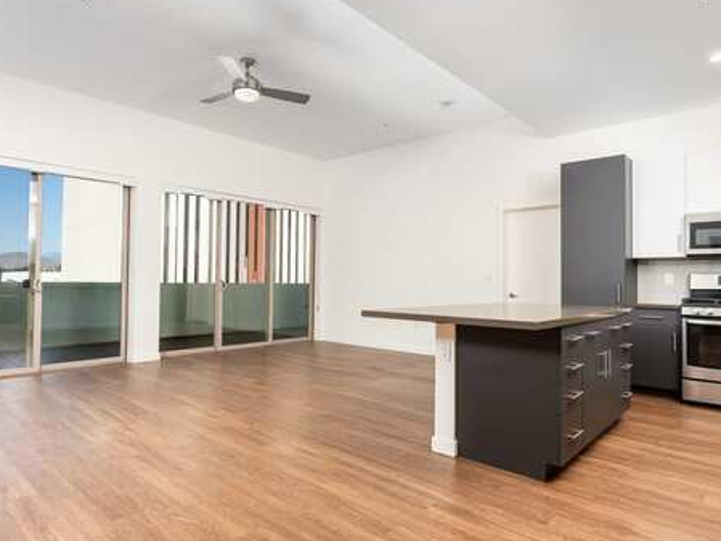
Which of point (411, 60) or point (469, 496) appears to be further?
point (411, 60)

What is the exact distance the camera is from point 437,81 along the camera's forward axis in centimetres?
476

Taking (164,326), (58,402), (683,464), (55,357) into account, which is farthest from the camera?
(164,326)

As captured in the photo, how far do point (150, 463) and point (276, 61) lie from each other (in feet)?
11.5

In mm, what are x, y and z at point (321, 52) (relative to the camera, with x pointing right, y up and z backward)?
(-353, 1947, -4090)

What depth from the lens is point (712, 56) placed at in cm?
374

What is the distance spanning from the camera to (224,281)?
22.3 feet

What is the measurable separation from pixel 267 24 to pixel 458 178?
3.54m

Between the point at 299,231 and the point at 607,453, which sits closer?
the point at 607,453

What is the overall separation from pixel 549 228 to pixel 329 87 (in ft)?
10.0

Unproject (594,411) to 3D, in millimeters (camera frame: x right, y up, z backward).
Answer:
(1462, -884, -3018)

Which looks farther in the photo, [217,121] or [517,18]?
[217,121]

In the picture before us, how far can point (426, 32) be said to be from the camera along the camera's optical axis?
3.25 metres

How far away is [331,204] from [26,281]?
4.66 metres

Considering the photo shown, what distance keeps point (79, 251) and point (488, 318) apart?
5096 mm

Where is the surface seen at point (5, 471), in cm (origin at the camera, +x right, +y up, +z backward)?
(-194, -110, -244)

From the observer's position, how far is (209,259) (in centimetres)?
668

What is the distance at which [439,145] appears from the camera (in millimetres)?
6629

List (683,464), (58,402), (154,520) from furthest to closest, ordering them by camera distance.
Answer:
1. (58,402)
2. (683,464)
3. (154,520)

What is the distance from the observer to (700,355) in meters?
4.28

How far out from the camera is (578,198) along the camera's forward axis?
4.94m

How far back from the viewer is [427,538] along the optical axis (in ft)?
6.39

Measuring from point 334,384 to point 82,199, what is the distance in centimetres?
377
